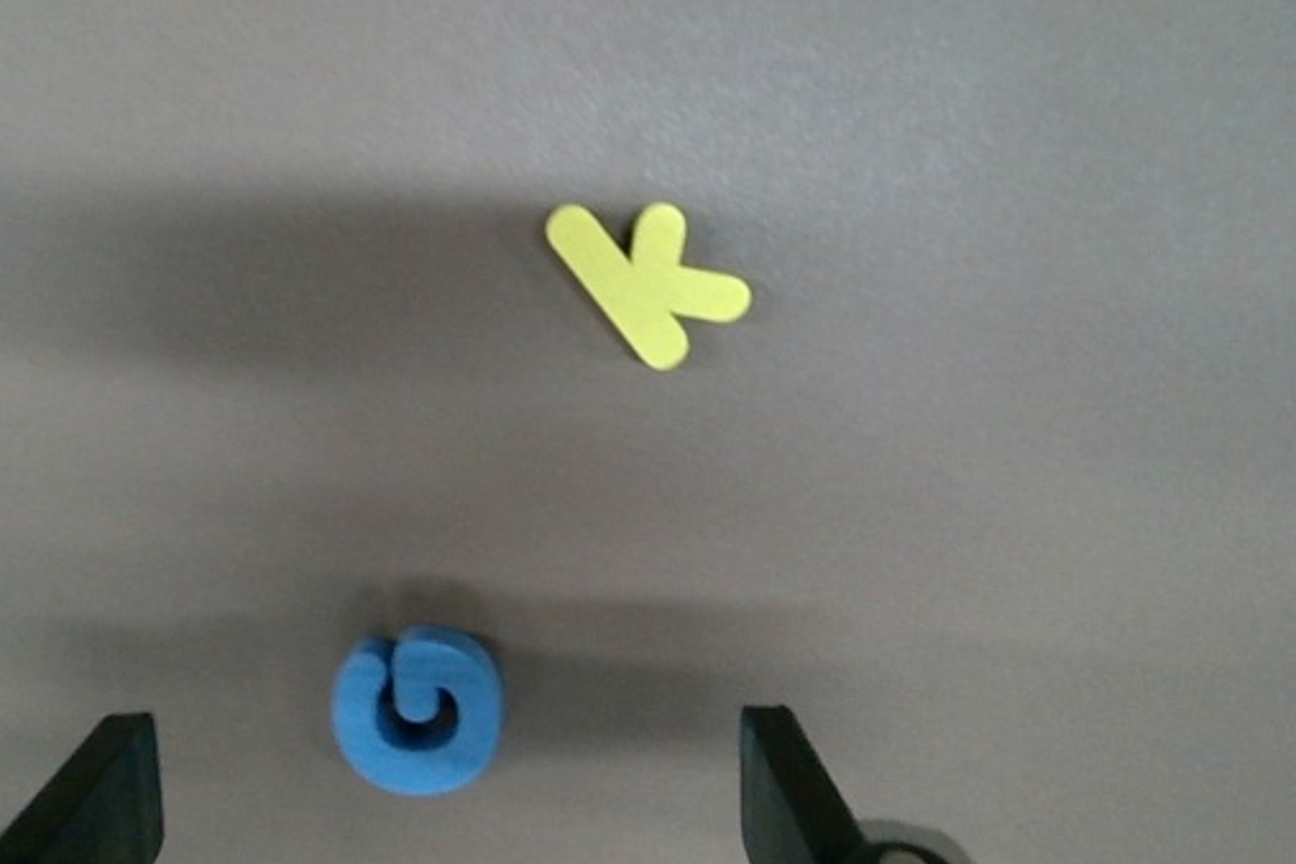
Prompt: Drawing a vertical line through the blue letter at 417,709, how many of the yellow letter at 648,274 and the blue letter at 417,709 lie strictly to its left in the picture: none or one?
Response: none

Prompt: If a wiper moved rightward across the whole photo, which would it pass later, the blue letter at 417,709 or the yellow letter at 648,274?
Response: the yellow letter

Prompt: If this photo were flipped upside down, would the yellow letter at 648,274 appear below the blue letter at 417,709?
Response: yes

